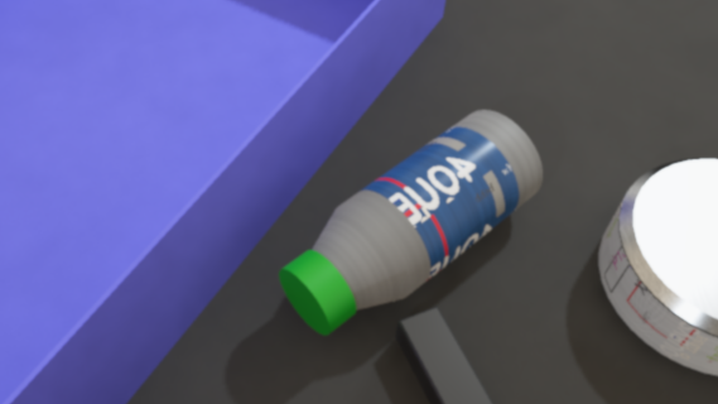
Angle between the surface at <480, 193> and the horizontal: 42°
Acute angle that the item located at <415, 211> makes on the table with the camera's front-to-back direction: 45°
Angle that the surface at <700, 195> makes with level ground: 0°
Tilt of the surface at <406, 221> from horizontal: 20°
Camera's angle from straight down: 36°
